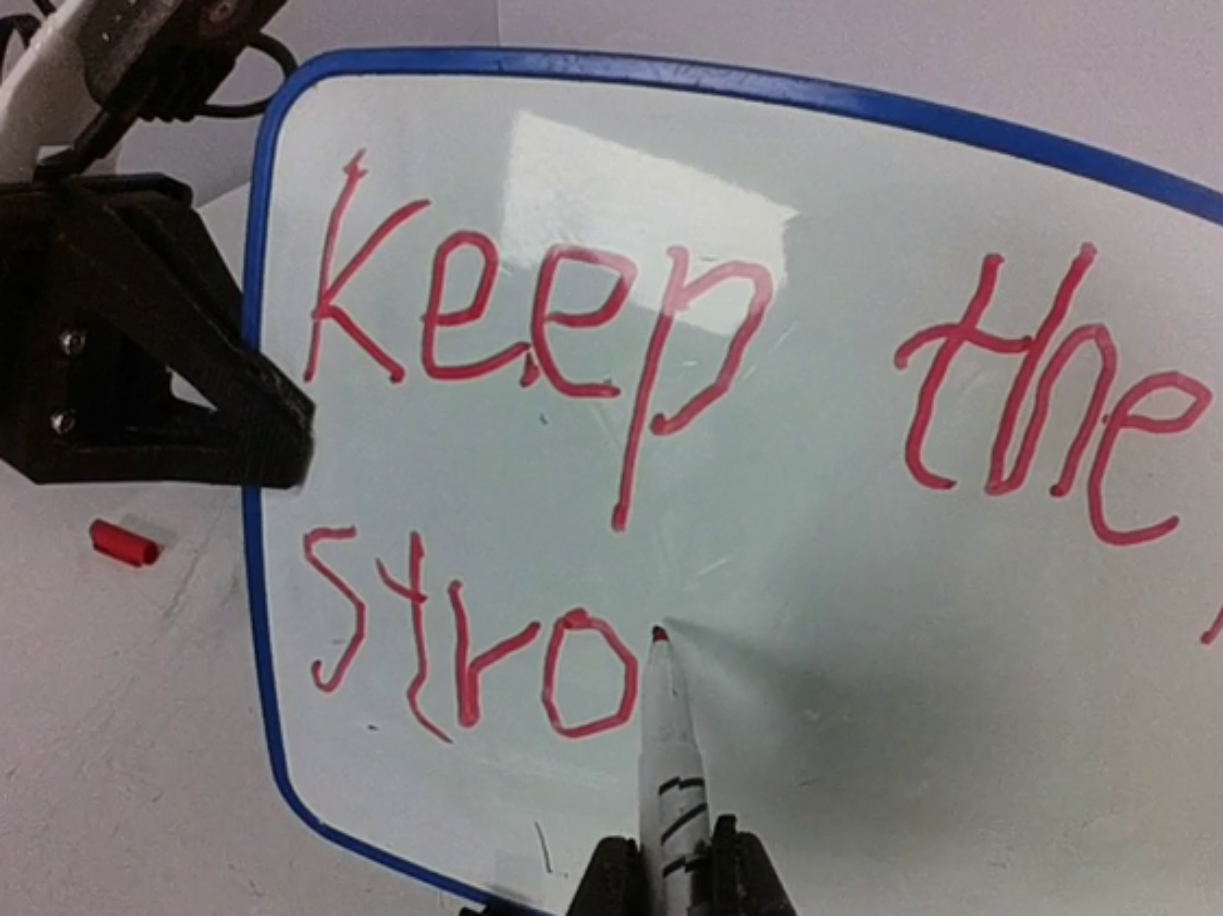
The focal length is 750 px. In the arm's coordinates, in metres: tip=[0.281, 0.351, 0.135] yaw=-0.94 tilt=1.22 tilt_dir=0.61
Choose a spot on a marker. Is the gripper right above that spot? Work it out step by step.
Marker: pixel (671, 784)
Going straight down, the gripper lands at: (689, 872)
Gap right in the image ≈ -0.002 m
Gap up in the image ≈ 0.014 m
Image right, in the arm's axes = (cos(yaw), sin(yaw)) = (cos(-0.94), sin(-0.94)) = (0.590, -0.808)
Image up, in the arm's axes = (-sin(yaw), cos(yaw)) = (0.808, 0.590)
Move = gap right × image right + gap up × image up = -0.002 × (0.590, -0.808) + 0.014 × (0.808, 0.590) = (0.010, 0.010) m
Target = tip + move = (0.281, 0.351) + (0.010, 0.010) = (0.291, 0.361) m
Distance to move = √(0.010² + 0.010²) = 0.014 m
Lined up (within 0.02 m)? 0.014 < 0.02, so yes
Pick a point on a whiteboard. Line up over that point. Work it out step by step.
Whiteboard: pixel (930, 688)
Going straight down, the gripper lands at: (689, 872)
Gap right in the image ≈ 0.050 m
Gap up in the image ≈ 0.041 m
Image right, in the arm's axes = (cos(yaw), sin(yaw)) = (cos(-0.94), sin(-0.94)) = (0.590, -0.808)
Image up, in the arm's axes = (-sin(yaw), cos(yaw)) = (0.808, 0.590)
Move = gap right × image right + gap up × image up = 0.050 × (0.590, -0.808) + 0.041 × (0.808, 0.590) = (0.063, -0.016) m
Target = tip + move = (0.281, 0.351) + (0.063, -0.016) = (0.344, 0.335) m
Distance to move = √(0.063² + (-0.016)²) = 0.065 m
Lined up before moving (within 0.02 m)? 0.065 ≥ 0.02, so no
